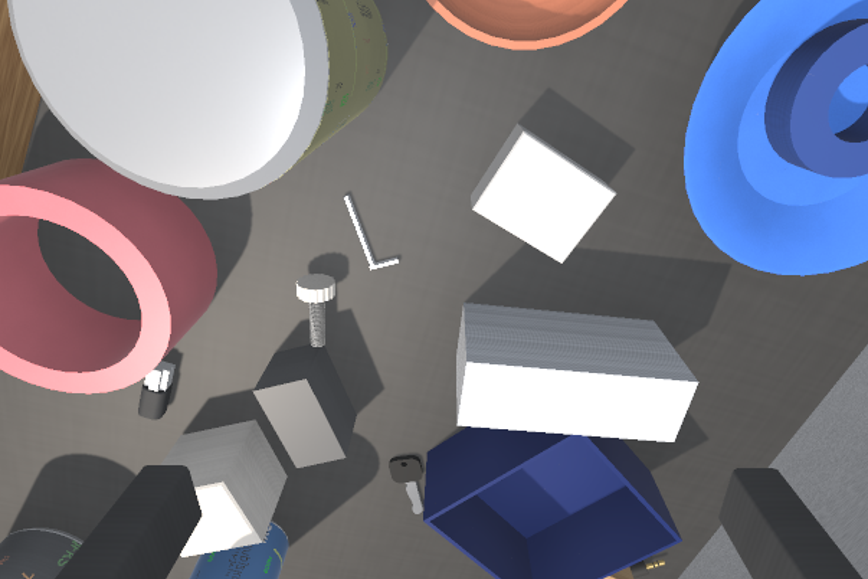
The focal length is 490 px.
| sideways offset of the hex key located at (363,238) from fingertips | 5.0 cm left. |
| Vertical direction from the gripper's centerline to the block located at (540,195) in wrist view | Up. |
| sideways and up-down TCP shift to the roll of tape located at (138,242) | 13.3 cm left; 0.8 cm up. |
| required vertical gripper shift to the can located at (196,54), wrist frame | 7.7 cm up. |
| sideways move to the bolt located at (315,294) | 7.2 cm left. |
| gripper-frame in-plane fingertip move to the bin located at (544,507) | 5.8 cm right; 20.3 cm down. |
